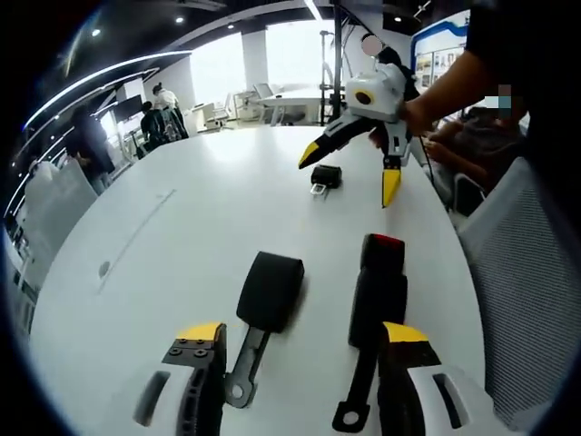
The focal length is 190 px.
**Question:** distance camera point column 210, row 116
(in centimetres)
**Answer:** 280.5 cm

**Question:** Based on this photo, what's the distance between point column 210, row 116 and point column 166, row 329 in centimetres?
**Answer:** 378.4 cm

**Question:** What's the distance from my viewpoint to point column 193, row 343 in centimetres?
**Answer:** 7.4 cm

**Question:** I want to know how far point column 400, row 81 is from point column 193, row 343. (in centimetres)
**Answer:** 32.8 cm

